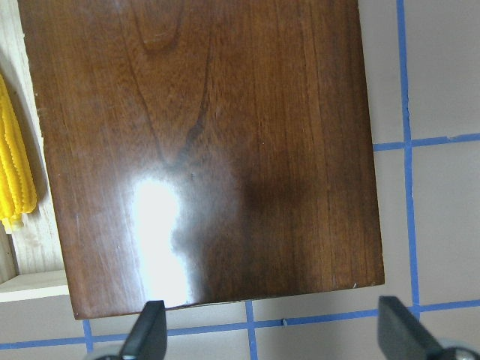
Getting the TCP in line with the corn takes 23.3 cm left and 2.9 cm up.
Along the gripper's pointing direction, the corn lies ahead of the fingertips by 18.1 cm.
